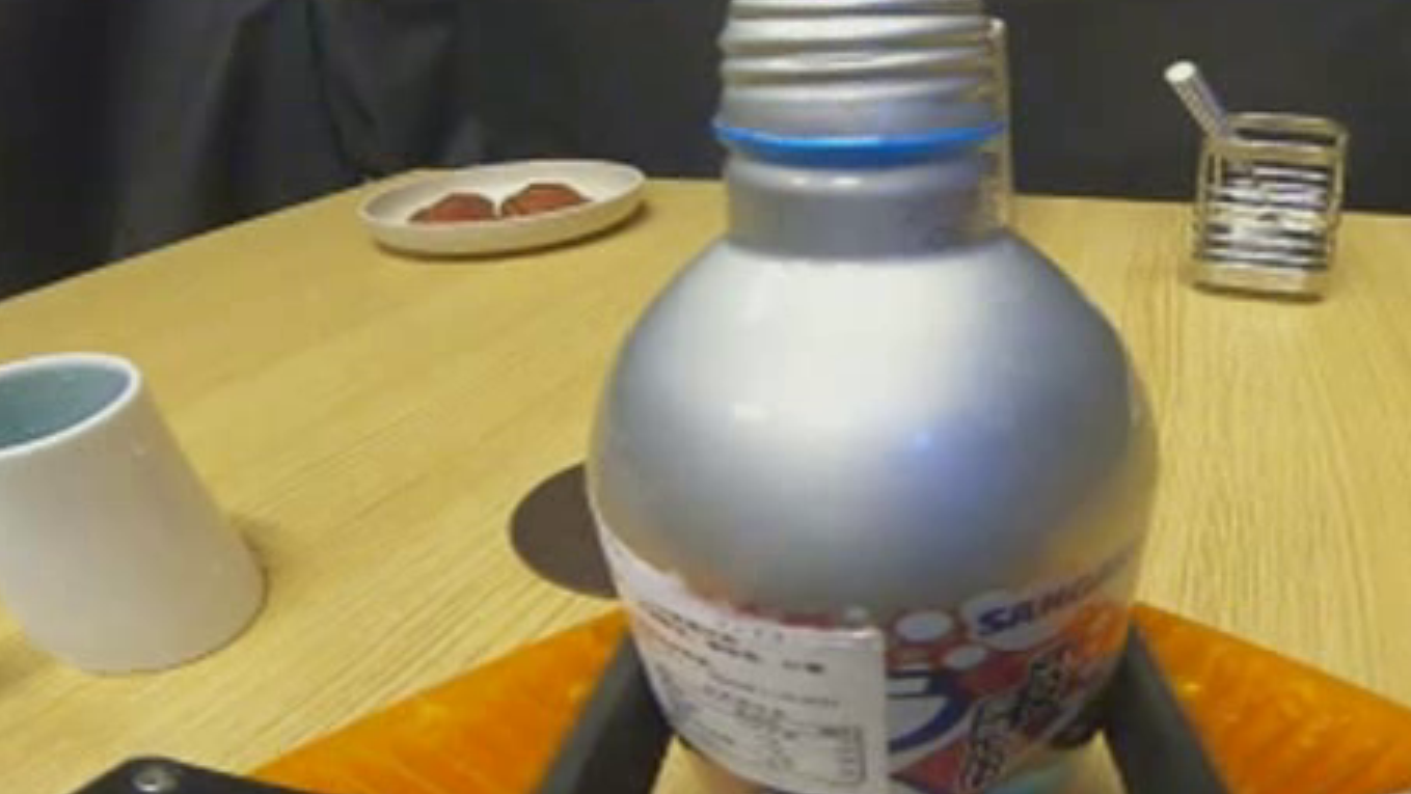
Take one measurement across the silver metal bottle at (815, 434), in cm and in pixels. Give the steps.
Real size ≈ 6.1 cm
Edges: (605, 391), (1151, 503)
Size in pixels = √((1151 − 605)² + (503 − 391)²) = 557 px
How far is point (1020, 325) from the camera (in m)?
0.101
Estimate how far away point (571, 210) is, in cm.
65.0
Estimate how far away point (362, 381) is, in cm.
42.9
